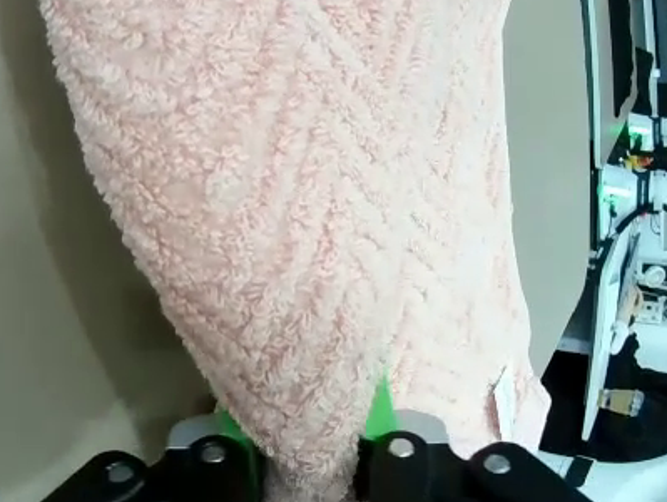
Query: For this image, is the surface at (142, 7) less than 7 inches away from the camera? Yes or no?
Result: Yes
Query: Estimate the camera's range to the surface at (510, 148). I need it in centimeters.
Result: 40.8
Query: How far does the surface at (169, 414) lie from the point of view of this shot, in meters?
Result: 0.163
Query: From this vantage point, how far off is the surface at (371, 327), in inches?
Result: 4.5
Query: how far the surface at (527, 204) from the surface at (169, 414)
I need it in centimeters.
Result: 36.2
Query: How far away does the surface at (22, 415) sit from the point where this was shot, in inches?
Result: 4.8
